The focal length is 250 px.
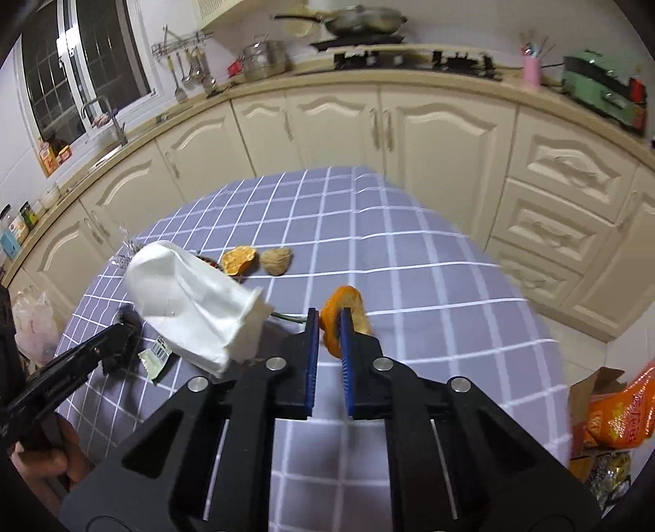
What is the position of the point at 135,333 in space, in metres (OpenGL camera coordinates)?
(-0.193, -0.081, -0.187)

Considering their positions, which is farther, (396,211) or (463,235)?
(396,211)

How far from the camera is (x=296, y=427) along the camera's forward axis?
0.411ft

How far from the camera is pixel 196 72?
4.022ft

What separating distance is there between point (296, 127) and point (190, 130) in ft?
1.706

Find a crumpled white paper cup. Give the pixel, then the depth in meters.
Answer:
(197, 311), 0.129 meters

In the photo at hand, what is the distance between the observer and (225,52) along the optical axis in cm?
130.8

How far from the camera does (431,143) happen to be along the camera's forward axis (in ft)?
2.168

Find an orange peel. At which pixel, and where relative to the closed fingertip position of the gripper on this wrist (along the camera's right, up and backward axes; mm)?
(335, 309), offset (2, 9, 11)

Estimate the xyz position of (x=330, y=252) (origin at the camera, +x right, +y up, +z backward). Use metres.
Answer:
(0.001, 0.000, -0.222)

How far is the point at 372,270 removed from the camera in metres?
0.200

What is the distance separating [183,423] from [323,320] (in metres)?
0.080

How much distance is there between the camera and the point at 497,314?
0.148 m

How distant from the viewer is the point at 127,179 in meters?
0.792

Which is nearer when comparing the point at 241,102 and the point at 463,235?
the point at 463,235

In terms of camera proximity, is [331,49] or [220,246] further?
[331,49]

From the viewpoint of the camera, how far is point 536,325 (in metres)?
0.135

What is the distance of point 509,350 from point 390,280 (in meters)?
0.106

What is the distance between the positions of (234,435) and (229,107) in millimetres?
1369
